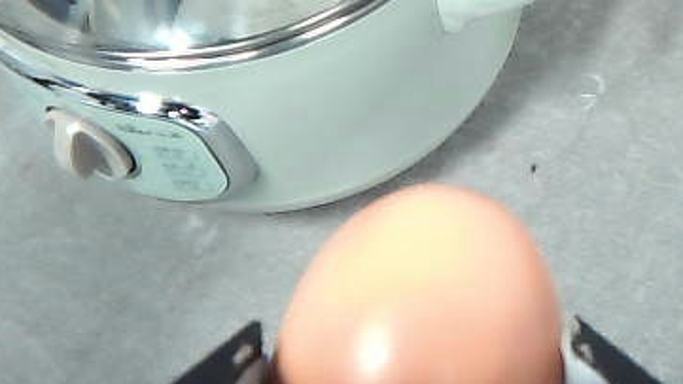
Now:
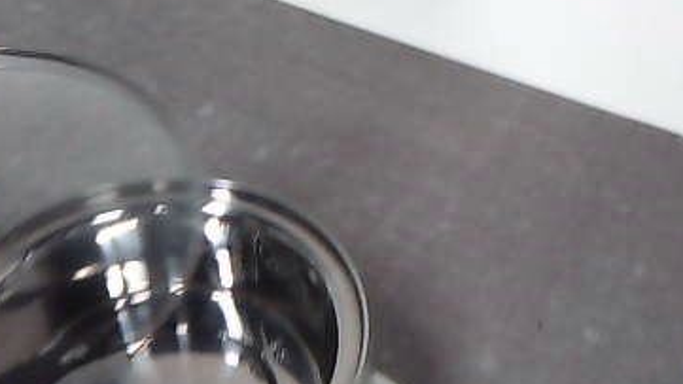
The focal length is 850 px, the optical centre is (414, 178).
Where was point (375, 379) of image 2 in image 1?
out of view
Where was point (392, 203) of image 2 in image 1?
out of view
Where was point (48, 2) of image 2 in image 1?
out of view
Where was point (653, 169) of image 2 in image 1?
out of view
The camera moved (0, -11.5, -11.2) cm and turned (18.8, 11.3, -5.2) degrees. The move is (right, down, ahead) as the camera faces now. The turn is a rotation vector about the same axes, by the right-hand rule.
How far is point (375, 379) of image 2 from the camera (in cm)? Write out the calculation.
In image 1: out of view, so can't triangulate
Depth ≈ 47.3 cm
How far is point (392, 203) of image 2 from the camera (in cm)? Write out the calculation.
In image 1: out of view, so can't triangulate
Depth ≈ 74.1 cm
